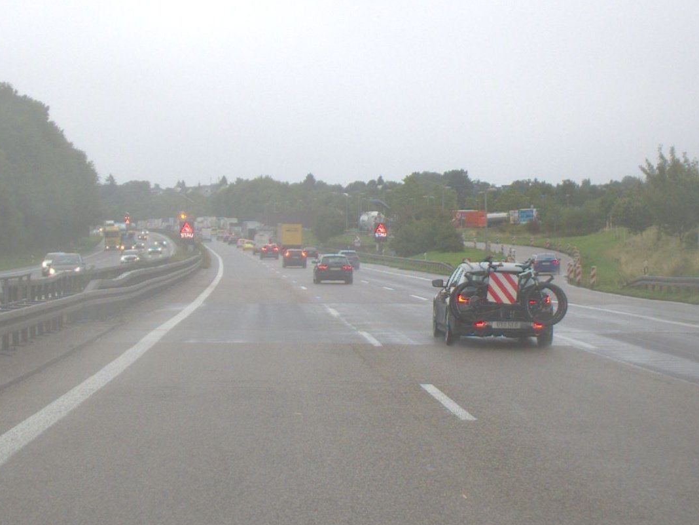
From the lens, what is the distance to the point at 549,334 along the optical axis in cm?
3748

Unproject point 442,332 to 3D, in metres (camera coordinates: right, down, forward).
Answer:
(1.52, 1.13, 36.51)

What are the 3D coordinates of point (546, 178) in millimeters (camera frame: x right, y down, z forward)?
(3186, -1344, 36404)

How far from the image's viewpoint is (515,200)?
3633 centimetres

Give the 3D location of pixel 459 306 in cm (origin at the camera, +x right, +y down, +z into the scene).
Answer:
(198, 78, 4047)

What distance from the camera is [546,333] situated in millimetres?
36488

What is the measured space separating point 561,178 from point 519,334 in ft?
10.0

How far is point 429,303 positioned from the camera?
36.6 m

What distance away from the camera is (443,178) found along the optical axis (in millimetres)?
36533

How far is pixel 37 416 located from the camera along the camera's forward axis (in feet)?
68.6

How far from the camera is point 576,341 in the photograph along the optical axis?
36.3 metres

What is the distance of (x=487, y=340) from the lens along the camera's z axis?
120 ft

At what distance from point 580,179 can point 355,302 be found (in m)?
4.12

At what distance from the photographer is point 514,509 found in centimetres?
1367
